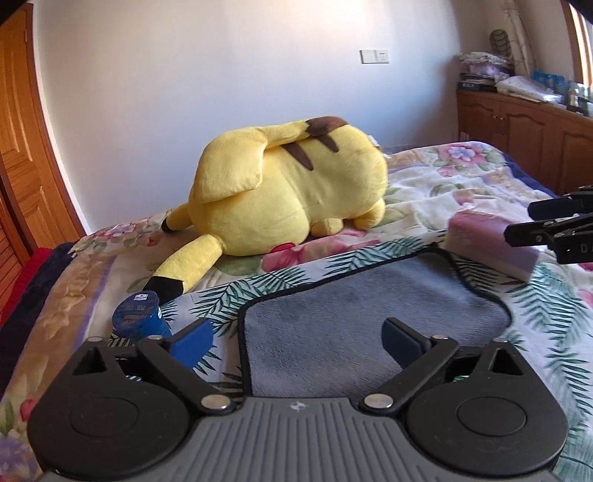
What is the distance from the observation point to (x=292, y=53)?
3.754ft

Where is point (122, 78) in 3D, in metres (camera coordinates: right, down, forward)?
(-0.944, -0.947, 1.004)

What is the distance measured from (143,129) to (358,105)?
3.904 feet

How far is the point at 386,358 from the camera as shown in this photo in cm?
24.4

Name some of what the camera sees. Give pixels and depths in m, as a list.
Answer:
- large yellow plush toy [289, 185]: 0.472 m
- blue cup [141, 315]: 0.278 m
- grey-blue towel [363, 308]: 0.318 m

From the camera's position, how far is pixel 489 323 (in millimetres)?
236

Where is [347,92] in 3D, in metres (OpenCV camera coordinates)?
(0.260, -0.901, 1.303)

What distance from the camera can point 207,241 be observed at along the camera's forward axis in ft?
1.45

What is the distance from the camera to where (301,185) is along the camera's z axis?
47.7 centimetres

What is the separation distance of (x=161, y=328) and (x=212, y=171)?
0.25 m

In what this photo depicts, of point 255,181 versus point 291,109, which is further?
point 291,109

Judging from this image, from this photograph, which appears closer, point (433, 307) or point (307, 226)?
point (433, 307)

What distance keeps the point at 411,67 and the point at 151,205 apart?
68.61 inches

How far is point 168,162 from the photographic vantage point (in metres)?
1.33

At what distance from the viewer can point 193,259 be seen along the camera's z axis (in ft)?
1.38

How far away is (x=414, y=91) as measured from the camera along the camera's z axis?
4.378ft

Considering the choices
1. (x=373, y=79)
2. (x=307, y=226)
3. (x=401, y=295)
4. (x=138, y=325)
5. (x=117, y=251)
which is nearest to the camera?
(x=138, y=325)

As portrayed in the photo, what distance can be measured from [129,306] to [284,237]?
0.28 meters
